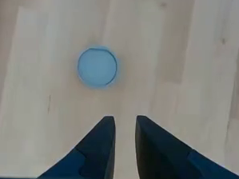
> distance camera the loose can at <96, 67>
Maybe 39.1 cm.
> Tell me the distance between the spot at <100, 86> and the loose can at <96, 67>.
Just about 3.0 cm.
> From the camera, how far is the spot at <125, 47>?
Looks like 42.5 cm.
